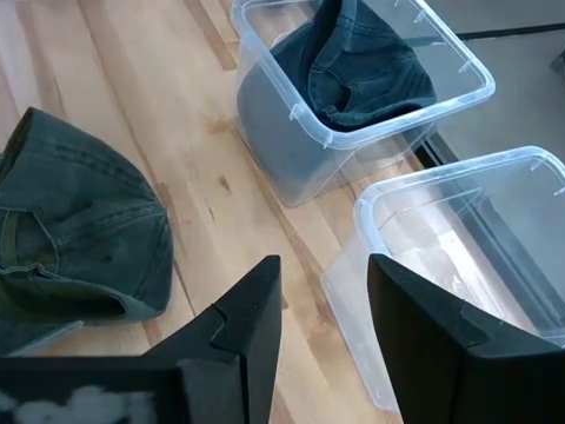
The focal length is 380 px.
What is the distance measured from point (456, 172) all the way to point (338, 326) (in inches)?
7.38

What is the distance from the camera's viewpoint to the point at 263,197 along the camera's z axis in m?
0.439

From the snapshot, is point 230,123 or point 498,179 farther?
point 230,123

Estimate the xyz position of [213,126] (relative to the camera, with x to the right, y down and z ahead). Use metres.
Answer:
(-0.083, -0.103, 0.469)

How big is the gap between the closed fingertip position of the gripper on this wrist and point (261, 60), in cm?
27.2

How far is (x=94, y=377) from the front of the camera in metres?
0.035

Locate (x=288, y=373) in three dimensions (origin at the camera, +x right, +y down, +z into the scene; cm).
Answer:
(0.6, 14.9, 35.3)

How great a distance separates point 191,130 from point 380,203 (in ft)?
0.865

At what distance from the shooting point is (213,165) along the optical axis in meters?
0.443

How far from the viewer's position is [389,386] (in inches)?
13.54

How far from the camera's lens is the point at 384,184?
28.7 cm

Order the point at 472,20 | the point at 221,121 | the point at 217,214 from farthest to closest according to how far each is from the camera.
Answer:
the point at 472,20 > the point at 221,121 > the point at 217,214

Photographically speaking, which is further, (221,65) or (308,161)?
(221,65)

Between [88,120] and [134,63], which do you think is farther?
[134,63]

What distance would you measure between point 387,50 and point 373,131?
15.5cm

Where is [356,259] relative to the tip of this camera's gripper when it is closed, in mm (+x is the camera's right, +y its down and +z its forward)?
(47, 21, 211)

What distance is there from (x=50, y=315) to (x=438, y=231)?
1.376 ft

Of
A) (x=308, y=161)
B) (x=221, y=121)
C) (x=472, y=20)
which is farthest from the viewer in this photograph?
(x=472, y=20)

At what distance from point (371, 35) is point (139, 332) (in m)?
0.374

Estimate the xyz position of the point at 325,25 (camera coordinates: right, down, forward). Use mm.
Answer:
(45, -195, 399)

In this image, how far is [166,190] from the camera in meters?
0.412

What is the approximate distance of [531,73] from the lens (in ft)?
7.819

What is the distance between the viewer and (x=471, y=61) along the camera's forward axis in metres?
0.413

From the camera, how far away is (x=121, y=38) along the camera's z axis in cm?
49.8

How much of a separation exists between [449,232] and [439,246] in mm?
28

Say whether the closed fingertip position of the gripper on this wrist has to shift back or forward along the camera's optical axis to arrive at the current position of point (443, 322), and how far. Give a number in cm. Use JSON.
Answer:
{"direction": "back", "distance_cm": 4.1}

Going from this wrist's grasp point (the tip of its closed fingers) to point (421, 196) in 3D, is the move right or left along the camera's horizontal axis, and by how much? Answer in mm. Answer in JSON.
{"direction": "right", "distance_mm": 104}
